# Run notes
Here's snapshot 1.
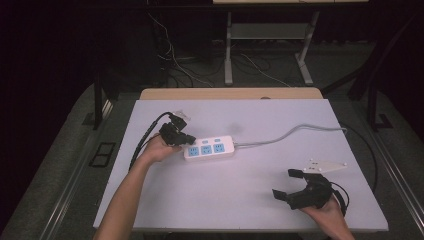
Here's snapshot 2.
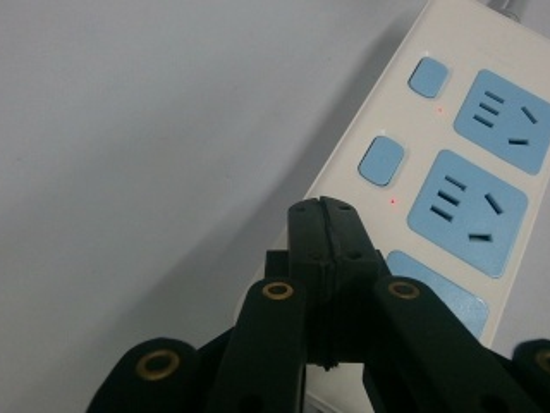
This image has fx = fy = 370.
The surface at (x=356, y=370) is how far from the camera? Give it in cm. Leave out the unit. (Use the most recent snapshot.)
8.6
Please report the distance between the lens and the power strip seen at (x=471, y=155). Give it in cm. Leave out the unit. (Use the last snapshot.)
12.9
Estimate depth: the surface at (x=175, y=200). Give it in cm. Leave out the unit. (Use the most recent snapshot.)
14.5
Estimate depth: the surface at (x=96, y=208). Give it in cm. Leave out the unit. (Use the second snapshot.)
14.1
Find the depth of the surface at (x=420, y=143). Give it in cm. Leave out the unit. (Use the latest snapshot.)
12.9
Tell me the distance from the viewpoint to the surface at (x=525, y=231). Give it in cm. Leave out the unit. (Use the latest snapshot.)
12.1
